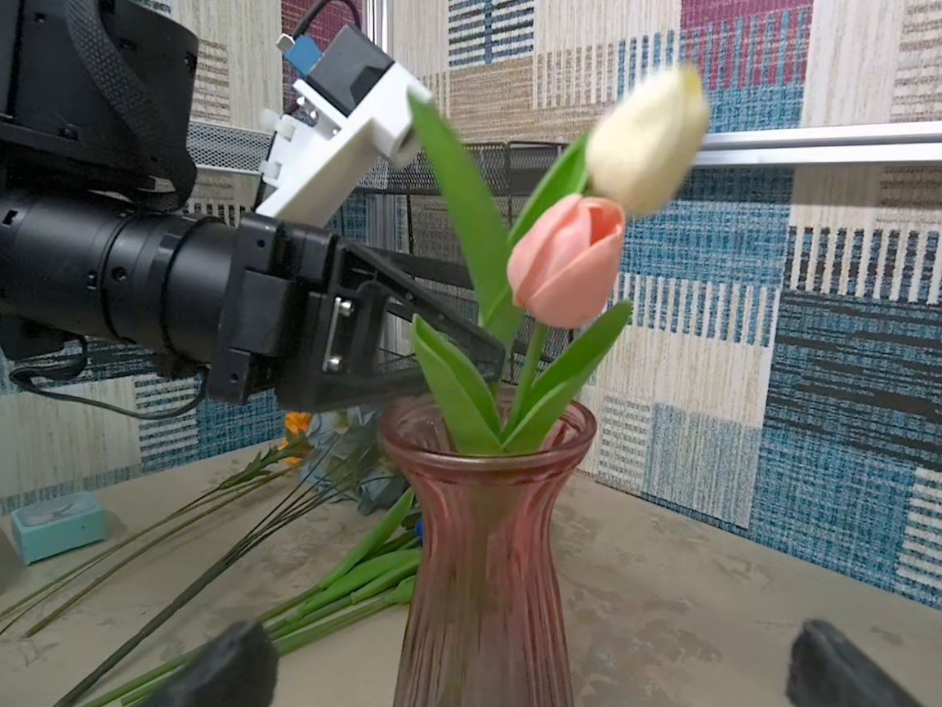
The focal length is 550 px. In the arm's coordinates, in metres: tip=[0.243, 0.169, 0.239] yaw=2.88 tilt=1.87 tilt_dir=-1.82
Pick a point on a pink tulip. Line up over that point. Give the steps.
Pink tulip: at (564, 264)
Where the gripper would land: below the image
Gap right in the image ~ 0.010 m
Gap up in the image ~ 0.093 m
Image right, in the arm's axes = (cos(yaw), sin(yaw)) = (cos(2.88), sin(2.88)) = (-0.966, 0.259)
Image up, in the arm's axes = (-sin(yaw), cos(yaw)) = (-0.259, -0.966)
Move = gap right * image right + gap up * image up = 0.010 * (-0.966, 0.259) + 0.093 * (-0.259, -0.966) = (-0.034, -0.087) m
Target = tip + move = (0.243, 0.169) + (-0.034, -0.087) = (0.209, 0.082) m
Distance to move = sqrt((-0.034)**2 + (-0.087)**2) = 0.093 m
Lined up before moving (within 0.02 m)? 0.093 >= 0.02, so no
